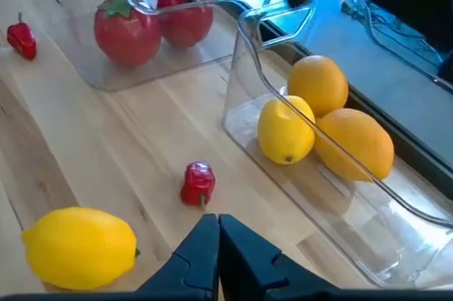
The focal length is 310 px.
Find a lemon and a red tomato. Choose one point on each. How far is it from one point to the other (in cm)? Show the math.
Lemon: at (78, 240), depth ≈ 18.6 cm
Red tomato: at (127, 33), depth ≈ 30.5 cm
Offset across the image ≈ 17.8 cm
Depth offset = 30.5 - 18.6 = 11.9 cm
Straight-line distance = sqrt(offset across the image^2 + depth offset^2) = sqrt(17.8^2 + 11.9^2) = 21.4 cm
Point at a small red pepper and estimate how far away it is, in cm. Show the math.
Position in the image: (197, 191)
Edge pixels: (194, 205), (203, 162)
Span in pixels = sqrt((203 - 194)^2 + (205 - 162)^2) = 44 px
Real span ≈ 3.7 cm
Depth = focal length * real span / span in pixels = 310 * 3.7 / 44 = 26.1 cm
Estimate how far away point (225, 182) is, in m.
0.285
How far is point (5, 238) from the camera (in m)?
0.222
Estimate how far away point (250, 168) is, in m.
0.299
